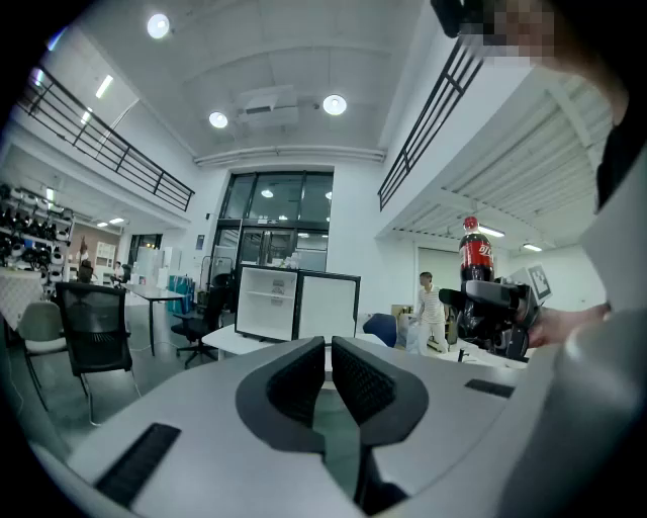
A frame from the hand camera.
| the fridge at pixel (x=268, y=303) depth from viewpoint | 114 cm |
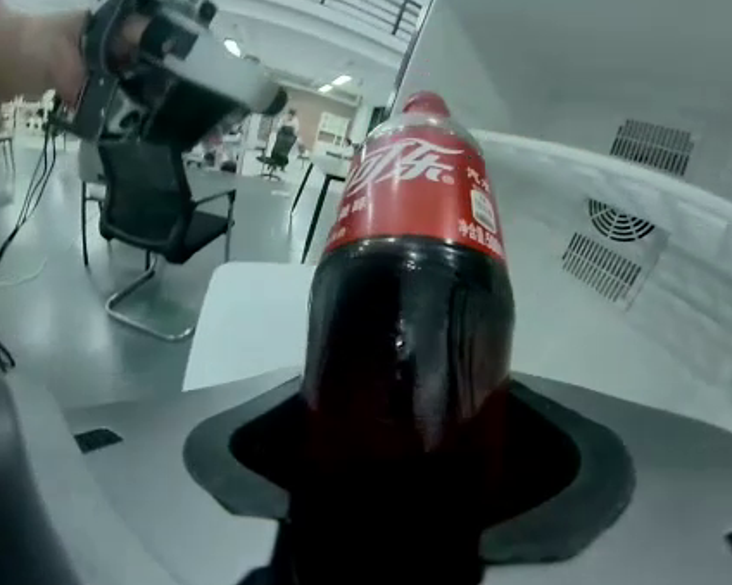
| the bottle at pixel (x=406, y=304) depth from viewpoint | 7 cm |
